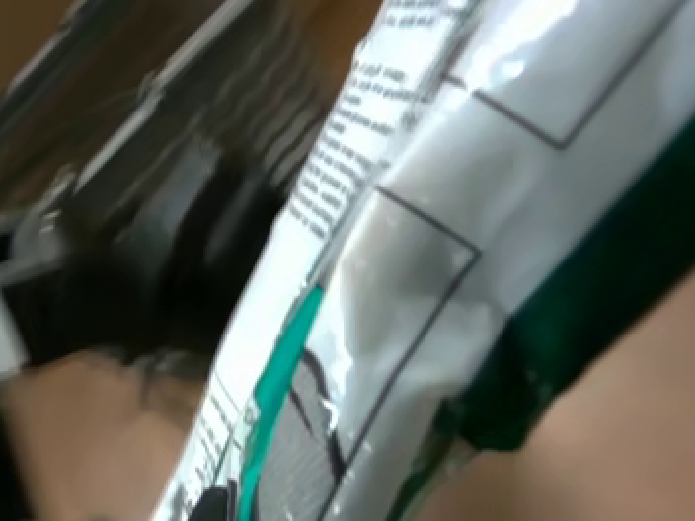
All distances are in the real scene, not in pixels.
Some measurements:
how far is it the spot at pixel [484, 500] to the spot at pixel [293, 516]
Round it.
0.45 meters.

Of the spot at pixel [293, 516] and the spot at pixel [50, 273], which is a longer way from the camera?
The spot at pixel [50, 273].

Give the 3D distance separating the spot at pixel [66, 320] and the spot at pixel [141, 452]. Round it.
0.41 meters.

The spot at pixel [141, 452] or the spot at pixel [484, 500], which one's closer?
The spot at pixel [484, 500].

Tell me the distance from the camera to the spot at pixel [66, 320]. Round it.
0.30 meters.

need distance the spot at pixel [50, 273] to the spot at pixel [176, 214]
Round it.
0.07 meters.

